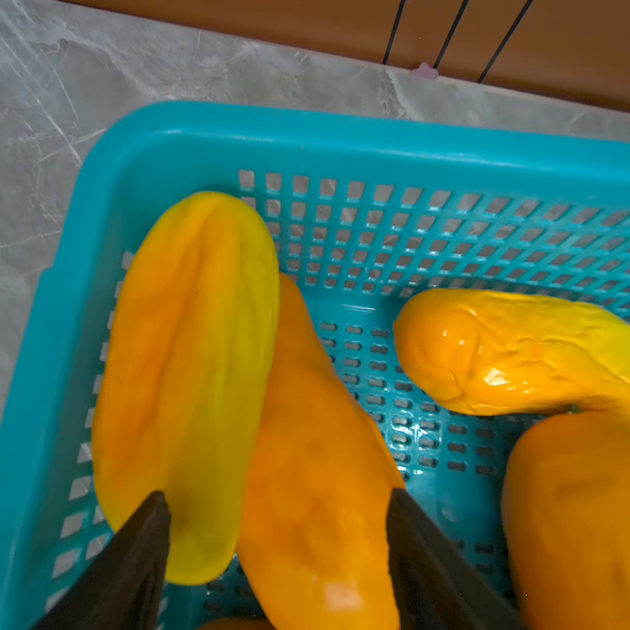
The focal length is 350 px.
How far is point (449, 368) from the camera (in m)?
0.159
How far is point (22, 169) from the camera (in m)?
0.241
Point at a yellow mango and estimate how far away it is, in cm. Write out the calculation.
Location: (197, 309)
Edges: (105, 370), (262, 401)
Apparent span = sqrt((262 - 105)^2 + (401 - 370)^2) = 160 px
Physical span ≈ 5.0 cm
Distance from the camera = focal length * physical span / apparent span = 350 * 5.0 / 160 = 10.9 cm
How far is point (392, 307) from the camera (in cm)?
20.6
